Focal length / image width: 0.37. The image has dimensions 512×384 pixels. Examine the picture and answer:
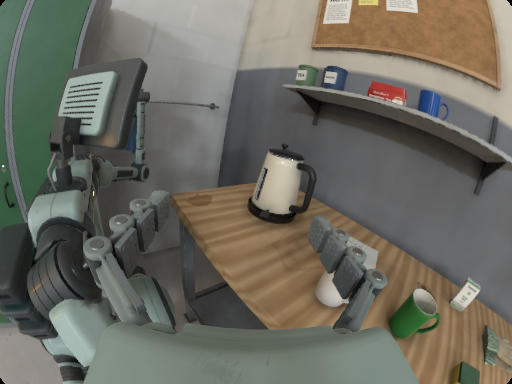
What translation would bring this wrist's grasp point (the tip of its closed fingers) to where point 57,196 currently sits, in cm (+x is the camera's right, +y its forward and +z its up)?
(-31.4, 4.2, 1.2)

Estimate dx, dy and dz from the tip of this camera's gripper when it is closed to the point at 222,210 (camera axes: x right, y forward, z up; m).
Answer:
(-0.100, 0.475, -0.042)

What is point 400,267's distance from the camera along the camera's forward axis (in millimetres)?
478

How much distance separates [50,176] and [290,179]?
0.615 meters

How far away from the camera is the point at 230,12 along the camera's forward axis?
0.932 metres

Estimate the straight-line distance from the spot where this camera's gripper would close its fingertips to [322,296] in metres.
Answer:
0.314

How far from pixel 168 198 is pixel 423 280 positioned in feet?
2.470

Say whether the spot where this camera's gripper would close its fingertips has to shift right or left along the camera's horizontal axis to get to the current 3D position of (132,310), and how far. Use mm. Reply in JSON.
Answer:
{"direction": "left", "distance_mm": 31}

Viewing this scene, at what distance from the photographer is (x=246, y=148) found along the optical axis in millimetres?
1253

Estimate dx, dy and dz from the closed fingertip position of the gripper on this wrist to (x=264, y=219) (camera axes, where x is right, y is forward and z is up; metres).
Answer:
(0.038, 0.462, -0.069)

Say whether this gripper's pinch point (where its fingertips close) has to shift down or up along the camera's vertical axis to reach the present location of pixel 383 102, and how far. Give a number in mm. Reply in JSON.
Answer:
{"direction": "up", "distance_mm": 280}

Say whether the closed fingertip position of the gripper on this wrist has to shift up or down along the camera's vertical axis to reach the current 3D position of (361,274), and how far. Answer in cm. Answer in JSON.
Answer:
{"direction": "down", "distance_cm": 2.6}

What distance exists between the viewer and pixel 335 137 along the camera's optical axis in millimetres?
781

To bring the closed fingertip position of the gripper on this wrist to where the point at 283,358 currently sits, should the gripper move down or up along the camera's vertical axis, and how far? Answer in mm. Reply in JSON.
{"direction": "down", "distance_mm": 17}

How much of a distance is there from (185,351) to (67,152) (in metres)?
0.397

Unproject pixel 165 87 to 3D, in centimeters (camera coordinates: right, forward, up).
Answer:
(-56.6, 97.5, 65.3)

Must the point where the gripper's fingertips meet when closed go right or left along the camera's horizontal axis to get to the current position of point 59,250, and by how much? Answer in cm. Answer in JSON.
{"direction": "left", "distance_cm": 21.8}

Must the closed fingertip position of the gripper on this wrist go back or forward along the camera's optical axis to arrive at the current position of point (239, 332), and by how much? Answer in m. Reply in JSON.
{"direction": "back", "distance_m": 0.107}

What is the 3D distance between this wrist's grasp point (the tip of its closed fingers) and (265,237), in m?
0.404

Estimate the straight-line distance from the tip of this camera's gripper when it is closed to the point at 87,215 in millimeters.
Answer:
291
